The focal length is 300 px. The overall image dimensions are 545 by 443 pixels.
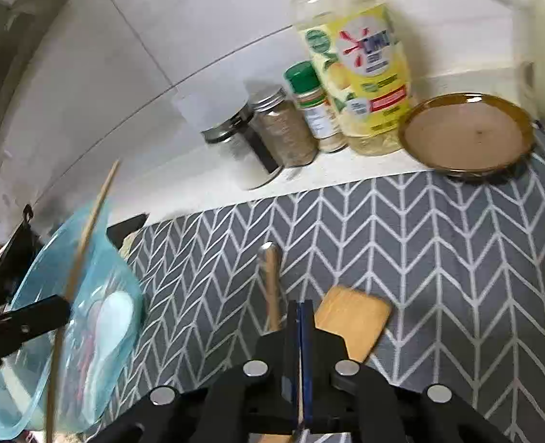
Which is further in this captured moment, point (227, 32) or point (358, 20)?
point (227, 32)

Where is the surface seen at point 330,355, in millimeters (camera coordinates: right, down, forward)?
(19, 44, 89)

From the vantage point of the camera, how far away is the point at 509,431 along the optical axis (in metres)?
0.10

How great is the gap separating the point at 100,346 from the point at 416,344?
13.25 inches

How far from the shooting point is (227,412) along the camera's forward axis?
0.200 feet

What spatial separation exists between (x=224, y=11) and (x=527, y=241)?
405 mm

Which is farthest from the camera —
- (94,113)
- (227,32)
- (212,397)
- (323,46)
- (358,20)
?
(94,113)

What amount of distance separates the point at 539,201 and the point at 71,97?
700 mm

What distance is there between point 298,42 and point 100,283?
409mm

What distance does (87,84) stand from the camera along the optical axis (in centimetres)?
40.8

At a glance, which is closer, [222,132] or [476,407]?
[476,407]

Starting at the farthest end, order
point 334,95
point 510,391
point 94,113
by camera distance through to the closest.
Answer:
point 94,113 > point 334,95 > point 510,391

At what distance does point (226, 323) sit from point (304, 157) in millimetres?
218

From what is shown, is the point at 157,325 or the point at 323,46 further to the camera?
the point at 157,325

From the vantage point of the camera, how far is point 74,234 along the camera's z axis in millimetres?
377

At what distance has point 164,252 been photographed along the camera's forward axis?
0.39m

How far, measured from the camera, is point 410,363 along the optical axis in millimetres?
162

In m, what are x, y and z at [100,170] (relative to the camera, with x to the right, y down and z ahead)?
(-0.387, -0.116, 0.575)

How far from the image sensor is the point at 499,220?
0.19 m

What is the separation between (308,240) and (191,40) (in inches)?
12.12

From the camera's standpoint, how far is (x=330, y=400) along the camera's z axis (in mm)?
68

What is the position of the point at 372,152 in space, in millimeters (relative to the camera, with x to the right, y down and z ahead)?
(112, -79, 314)

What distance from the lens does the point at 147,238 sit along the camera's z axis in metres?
0.43
